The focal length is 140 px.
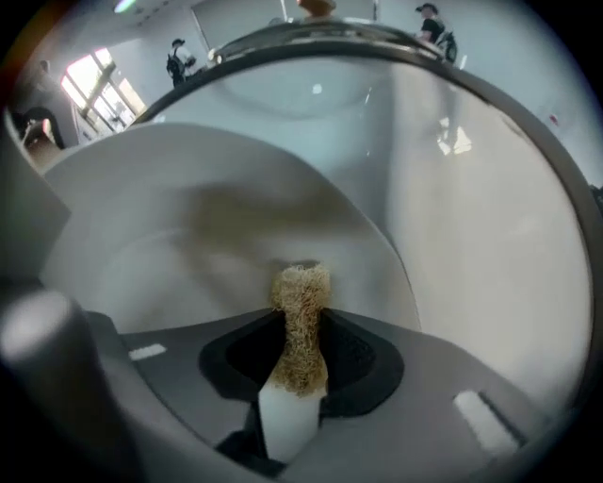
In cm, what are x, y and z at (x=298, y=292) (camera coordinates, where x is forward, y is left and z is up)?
(10.3, 0.4, -4.1)

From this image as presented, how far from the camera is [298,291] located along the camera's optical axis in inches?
4.07

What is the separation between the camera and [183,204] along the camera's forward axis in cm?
10.6

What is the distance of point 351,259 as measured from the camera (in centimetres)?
11.9

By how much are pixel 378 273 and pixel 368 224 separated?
0.046 meters

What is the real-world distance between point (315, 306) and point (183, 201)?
0.487 feet

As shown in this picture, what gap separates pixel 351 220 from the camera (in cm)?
12.1

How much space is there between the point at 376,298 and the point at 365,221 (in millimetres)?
73

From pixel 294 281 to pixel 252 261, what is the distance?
39 millimetres

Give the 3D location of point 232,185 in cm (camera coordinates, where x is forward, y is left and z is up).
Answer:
(11.1, 6.2, 4.6)

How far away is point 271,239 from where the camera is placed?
0.115 m

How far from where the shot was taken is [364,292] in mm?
119

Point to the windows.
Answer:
[98, 80]

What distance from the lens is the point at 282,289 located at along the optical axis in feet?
0.344

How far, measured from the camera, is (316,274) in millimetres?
105

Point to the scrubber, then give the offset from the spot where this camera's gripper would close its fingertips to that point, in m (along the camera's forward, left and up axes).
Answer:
(301, 321), offset (-0.005, -0.006, -0.012)
